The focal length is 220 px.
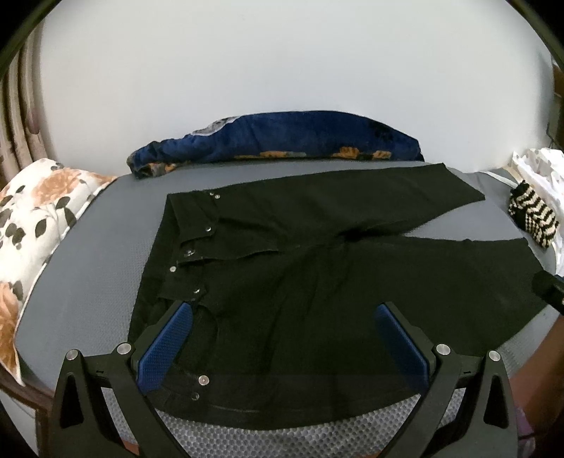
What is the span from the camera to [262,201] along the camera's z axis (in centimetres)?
35.8

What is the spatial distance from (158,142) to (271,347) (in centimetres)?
58.5

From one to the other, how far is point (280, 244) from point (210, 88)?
51.8 centimetres

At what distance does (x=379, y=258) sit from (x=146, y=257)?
0.34m

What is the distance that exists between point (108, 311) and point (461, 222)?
652mm

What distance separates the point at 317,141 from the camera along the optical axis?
494mm

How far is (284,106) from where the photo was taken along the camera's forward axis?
1.733 feet

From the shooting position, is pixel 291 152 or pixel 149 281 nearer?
pixel 149 281

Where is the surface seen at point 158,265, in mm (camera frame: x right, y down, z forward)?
(-153, 32, 239)

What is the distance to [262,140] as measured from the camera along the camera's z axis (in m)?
0.49

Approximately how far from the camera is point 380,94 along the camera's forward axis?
48.7cm

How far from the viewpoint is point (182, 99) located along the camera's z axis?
19.26 inches

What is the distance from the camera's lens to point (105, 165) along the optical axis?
57.6 centimetres

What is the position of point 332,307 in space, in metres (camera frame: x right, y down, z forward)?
(0.052, 0.071, 0.219)

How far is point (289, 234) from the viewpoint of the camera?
0.28 metres

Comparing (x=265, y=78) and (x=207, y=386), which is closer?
(x=207, y=386)

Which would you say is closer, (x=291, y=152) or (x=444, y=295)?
(x=444, y=295)

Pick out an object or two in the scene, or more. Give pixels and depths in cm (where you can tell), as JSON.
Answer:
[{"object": "grey mat", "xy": [98, 254], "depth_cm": 30.2}, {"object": "blue floral cushion", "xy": [282, 140], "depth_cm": 49.0}, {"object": "white floral pillow", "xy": [31, 218]}]
